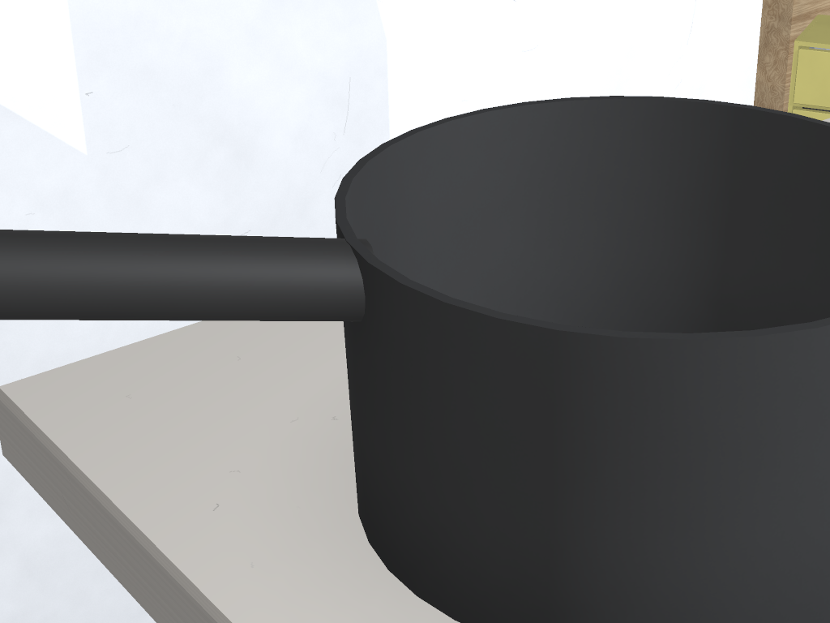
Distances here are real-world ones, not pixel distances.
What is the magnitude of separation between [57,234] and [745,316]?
0.24m

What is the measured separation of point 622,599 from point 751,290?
6.25 inches

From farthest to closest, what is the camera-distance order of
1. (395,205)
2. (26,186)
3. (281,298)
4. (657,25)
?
(657,25) → (26,186) → (395,205) → (281,298)

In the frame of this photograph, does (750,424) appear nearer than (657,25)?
Yes

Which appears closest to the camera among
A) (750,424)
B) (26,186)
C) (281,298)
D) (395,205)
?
(750,424)

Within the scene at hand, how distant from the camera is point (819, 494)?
1.149 ft

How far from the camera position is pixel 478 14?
0.99m

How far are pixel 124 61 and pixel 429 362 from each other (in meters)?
0.54

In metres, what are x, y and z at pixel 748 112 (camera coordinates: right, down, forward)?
(0.106, -0.063, 0.460)

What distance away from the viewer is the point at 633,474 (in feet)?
1.12

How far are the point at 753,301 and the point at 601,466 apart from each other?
6.42 inches

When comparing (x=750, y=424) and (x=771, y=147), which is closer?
(x=750, y=424)

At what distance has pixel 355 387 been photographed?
0.40 m

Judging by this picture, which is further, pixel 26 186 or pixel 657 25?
pixel 657 25

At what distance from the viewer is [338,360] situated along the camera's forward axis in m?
0.52

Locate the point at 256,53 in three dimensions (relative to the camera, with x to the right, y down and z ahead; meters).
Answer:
(-0.097, -0.158, 0.894)

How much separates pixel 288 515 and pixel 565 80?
2.245 ft

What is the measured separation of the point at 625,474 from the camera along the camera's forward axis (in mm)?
340

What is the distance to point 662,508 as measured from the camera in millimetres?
344

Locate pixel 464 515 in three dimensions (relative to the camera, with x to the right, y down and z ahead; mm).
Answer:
(12, 51, 366)

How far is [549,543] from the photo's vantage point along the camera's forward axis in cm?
35.6

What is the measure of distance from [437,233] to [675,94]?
712 mm

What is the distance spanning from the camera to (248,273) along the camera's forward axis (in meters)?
0.36
